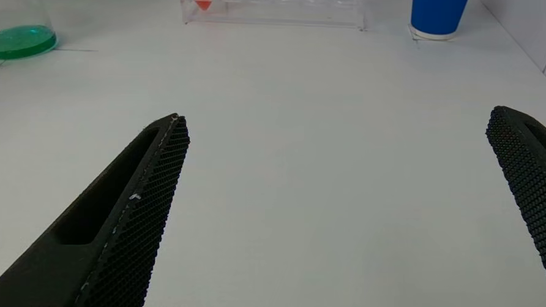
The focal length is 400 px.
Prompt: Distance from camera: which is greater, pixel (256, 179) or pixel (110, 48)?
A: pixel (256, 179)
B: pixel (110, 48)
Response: B: pixel (110, 48)

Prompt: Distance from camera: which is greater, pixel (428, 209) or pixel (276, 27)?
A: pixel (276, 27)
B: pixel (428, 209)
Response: A: pixel (276, 27)

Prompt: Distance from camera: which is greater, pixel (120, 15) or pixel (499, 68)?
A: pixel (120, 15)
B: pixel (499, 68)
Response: A: pixel (120, 15)

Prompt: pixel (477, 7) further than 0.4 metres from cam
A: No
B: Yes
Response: B: Yes

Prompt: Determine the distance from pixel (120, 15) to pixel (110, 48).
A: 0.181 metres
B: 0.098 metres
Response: B: 0.098 metres

